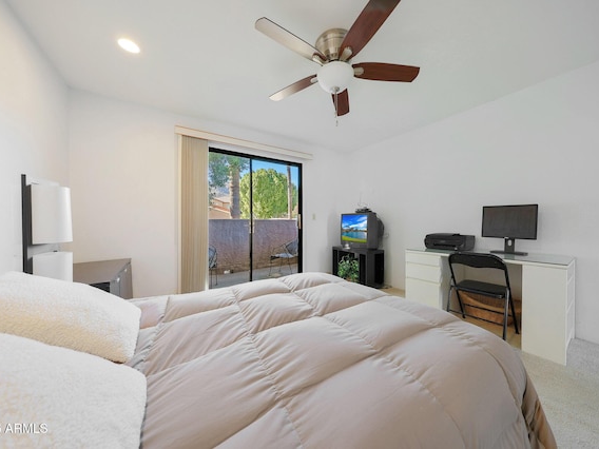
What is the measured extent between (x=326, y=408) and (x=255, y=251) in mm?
3243

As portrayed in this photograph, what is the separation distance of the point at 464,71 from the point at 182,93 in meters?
2.72

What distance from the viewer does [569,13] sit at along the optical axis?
1431 mm

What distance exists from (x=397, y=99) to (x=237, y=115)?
6.22 feet

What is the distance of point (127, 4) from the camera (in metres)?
1.49

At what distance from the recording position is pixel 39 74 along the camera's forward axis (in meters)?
1.87

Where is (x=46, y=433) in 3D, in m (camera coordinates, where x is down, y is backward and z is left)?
(0.33, -0.39, 0.40)

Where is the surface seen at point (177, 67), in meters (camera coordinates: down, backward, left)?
(-1.37, -2.07, 1.05)

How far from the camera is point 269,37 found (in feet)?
5.12

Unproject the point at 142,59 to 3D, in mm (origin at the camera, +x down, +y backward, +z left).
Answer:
(-1367, -1982, 1286)

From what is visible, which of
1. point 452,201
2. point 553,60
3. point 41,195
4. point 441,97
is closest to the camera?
point 41,195

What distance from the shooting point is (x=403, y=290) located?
3.50 meters

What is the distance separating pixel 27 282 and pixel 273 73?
2.13 metres

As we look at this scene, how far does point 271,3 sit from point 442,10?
108 centimetres

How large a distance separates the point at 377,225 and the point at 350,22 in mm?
2689

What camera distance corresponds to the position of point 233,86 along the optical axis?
7.65ft

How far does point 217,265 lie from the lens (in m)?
3.62

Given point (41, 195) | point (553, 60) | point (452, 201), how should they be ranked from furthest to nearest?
point (452, 201) > point (553, 60) > point (41, 195)

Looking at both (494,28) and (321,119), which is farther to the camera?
(321,119)

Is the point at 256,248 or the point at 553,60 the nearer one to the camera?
the point at 553,60

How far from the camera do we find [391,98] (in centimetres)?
247

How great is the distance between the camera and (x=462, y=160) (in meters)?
2.83

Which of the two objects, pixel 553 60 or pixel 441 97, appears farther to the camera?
pixel 441 97
